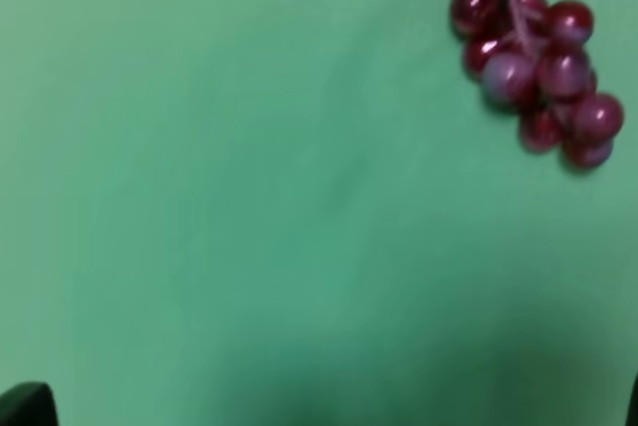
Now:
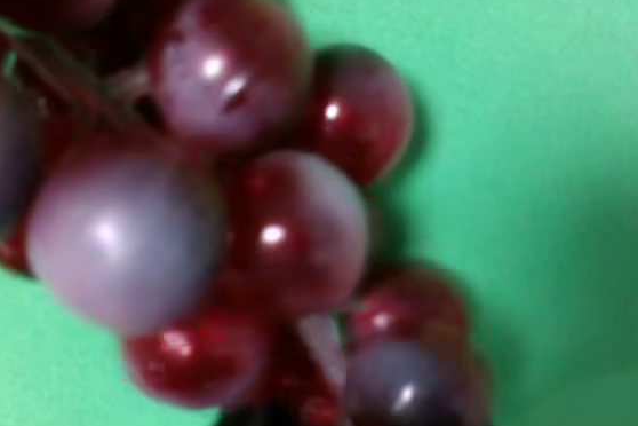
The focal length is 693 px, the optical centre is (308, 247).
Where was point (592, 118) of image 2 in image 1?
out of view
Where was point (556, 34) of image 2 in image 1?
out of view
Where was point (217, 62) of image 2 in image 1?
out of view
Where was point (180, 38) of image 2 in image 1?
out of view
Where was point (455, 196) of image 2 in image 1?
out of view
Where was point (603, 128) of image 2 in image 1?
out of view
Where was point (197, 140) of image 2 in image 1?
out of view
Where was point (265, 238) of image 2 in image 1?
out of view
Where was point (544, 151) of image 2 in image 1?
out of view
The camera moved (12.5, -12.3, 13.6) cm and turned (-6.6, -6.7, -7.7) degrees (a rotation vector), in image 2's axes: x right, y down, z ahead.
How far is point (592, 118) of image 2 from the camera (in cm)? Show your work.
Match in image 1: out of view, so can't triangulate
Depth ≈ 11.3 cm
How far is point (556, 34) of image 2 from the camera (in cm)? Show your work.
Match in image 1: out of view, so can't triangulate
Depth ≈ 10.9 cm
